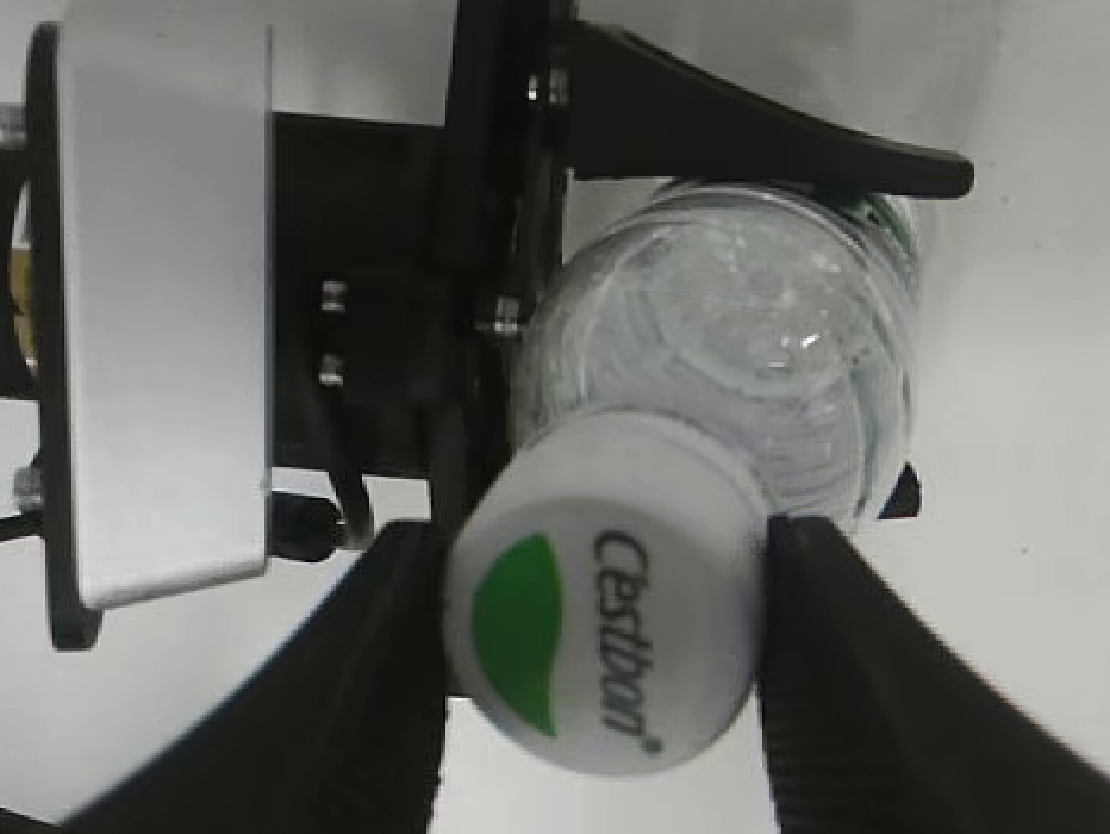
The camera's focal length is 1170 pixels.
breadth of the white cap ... 2.8cm.
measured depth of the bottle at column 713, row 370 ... 14.5cm.
